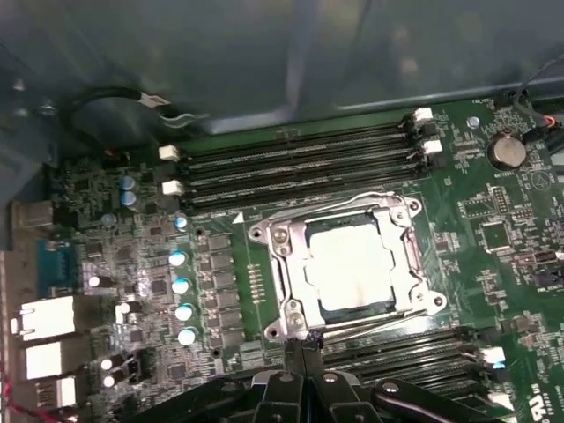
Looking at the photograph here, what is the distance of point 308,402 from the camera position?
108 millimetres

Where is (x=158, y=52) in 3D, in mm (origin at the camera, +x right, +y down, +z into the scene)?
(-50, -67, 141)

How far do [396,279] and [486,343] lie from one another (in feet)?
0.179

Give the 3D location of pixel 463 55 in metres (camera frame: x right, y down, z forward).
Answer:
(0.095, -0.083, 0.179)

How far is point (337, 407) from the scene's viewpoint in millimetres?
87

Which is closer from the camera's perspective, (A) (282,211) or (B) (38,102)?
(B) (38,102)

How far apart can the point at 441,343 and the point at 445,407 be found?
0.108 m

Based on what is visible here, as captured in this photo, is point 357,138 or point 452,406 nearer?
point 452,406

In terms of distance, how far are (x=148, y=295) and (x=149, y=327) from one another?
0.017 meters

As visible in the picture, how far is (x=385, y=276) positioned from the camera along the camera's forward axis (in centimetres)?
19.3

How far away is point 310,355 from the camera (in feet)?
0.445

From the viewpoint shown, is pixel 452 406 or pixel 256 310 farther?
pixel 256 310

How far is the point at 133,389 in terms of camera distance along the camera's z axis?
0.183 metres

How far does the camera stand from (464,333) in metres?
0.191

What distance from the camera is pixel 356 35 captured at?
0.150 meters

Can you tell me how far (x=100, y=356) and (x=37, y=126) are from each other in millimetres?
120

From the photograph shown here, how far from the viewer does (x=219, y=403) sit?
0.314ft
